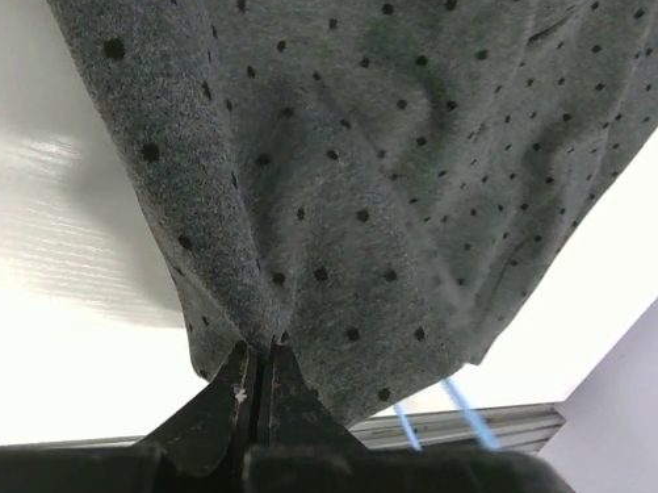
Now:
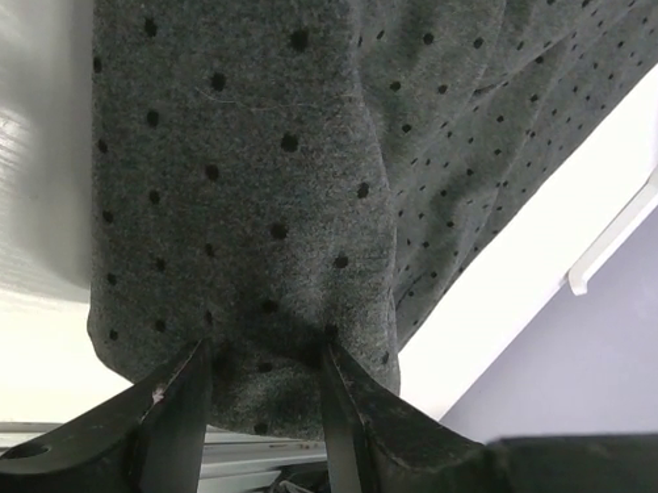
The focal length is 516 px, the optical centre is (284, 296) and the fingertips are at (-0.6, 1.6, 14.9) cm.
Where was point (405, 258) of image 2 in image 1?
[500, 225]
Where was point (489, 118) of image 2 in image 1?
[581, 52]
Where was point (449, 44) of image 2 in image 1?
[479, 3]
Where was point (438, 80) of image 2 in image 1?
[474, 46]
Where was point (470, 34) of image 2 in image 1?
out of view
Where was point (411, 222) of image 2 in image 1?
[500, 186]
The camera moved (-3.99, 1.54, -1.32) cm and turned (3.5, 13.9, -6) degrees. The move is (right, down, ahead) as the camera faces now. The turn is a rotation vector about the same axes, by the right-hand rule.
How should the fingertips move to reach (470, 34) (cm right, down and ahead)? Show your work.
Match in image 1: out of view, so can't triangulate
Estimated depth ≈ 20.3 cm
Right of the camera = (x - centre x) · depth / focal length = (470 - 284) · 20.3 / 516 = 7.3 cm
Down from the camera = (y - centre y) · depth / focal length = (34 - 296) · 20.3 / 516 = -10.3 cm
From the fingertips = (right, down, depth) - fingertips = (7.3, -10.3, 20.3) - (-0.6, 1.6, 14.9) = (7.9, -11.9, 5.4) cm
If I closed now, would that point be between the fingertips? no
